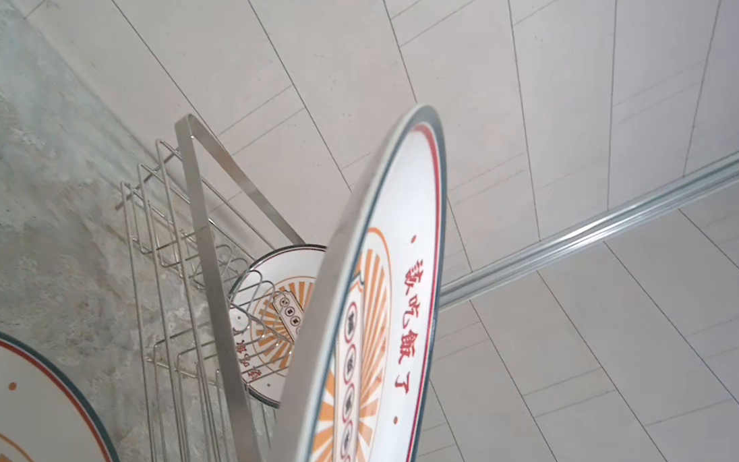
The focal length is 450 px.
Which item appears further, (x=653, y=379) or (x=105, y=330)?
(x=653, y=379)

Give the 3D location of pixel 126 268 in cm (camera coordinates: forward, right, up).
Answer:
(37.5, -22.4, -3.2)

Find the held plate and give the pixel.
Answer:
[369, 380]

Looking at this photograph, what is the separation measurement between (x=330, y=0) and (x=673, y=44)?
0.494m

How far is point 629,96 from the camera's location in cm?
80.8

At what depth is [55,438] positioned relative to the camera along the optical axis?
7.91 inches

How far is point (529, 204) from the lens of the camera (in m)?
0.914

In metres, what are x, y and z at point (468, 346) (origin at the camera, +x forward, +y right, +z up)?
(0.952, 0.178, -0.216)

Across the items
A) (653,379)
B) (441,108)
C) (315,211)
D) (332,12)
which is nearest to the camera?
(332,12)

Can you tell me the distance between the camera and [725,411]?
0.805 m

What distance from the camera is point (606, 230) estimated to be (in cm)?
99.3

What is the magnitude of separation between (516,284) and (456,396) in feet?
0.800

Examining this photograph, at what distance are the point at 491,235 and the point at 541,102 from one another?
261 millimetres

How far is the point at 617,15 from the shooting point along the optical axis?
69.6 centimetres

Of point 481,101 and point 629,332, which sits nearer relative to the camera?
point 481,101

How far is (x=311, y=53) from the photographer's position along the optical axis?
574 mm

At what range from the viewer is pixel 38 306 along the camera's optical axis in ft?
0.840

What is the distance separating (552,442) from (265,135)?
2.170 ft
